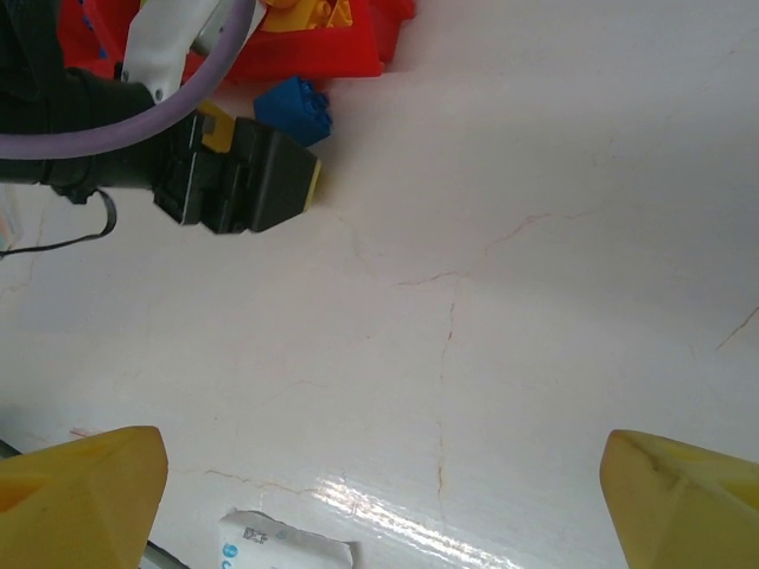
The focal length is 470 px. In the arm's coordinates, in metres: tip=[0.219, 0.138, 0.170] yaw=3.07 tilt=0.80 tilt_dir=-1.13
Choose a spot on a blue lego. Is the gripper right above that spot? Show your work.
Blue lego: pixel (293, 107)
Spot straight below the gripper: (526, 411)
Offset right in the image ≈ -0.130 m
Offset up in the image ≈ 0.189 m
Image right, in the arm's axes = (cos(yaw), sin(yaw)) = (cos(3.07), sin(3.07)) = (-0.997, 0.072)
Image up, in the arm's axes = (-sin(yaw), cos(yaw)) = (-0.072, -0.997)
Move = offset right × image right + offset up × image up = -0.130 × (-0.997, 0.072) + 0.189 × (-0.072, -0.997) = (0.116, -0.198) m
Target = tip + move = (0.219, 0.138) + (0.116, -0.198) = (0.335, -0.060) m
Length of the move = √(0.116² + (-0.198)²) = 0.229 m
Lined up (within 0.02 m)? 0.229 ≥ 0.02, so no
